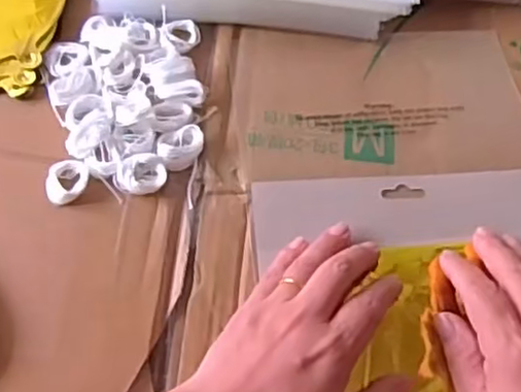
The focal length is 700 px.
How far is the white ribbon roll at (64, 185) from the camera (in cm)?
43.8
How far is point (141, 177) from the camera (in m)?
0.432
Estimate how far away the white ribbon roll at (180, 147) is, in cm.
44.8
